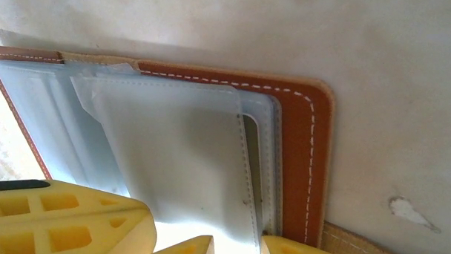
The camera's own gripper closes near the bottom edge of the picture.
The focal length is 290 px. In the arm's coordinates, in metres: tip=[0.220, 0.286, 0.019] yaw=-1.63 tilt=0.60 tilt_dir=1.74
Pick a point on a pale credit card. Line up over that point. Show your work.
Pale credit card: pixel (179, 150)
Going straight down, the gripper lands at: (246, 239)
Error right in the image ≈ -0.024 m
Error up in the image ≈ 0.029 m
Image right, in the arm's axes = (cos(yaw), sin(yaw)) = (cos(-1.63), sin(-1.63)) = (-0.059, -0.998)
Image up, in the arm's axes = (-sin(yaw), cos(yaw)) = (0.998, -0.059)
Move = error right × image right + error up × image up = -0.024 × (-0.059, -0.998) + 0.029 × (0.998, -0.059) = (0.030, 0.022) m
Target = tip + move = (0.220, 0.286) + (0.030, 0.022) = (0.250, 0.308) m
Distance to move = √(0.030² + 0.022²) = 0.037 m
Lined up before moving (within 0.02 m)? 0.037 ≥ 0.02, so no
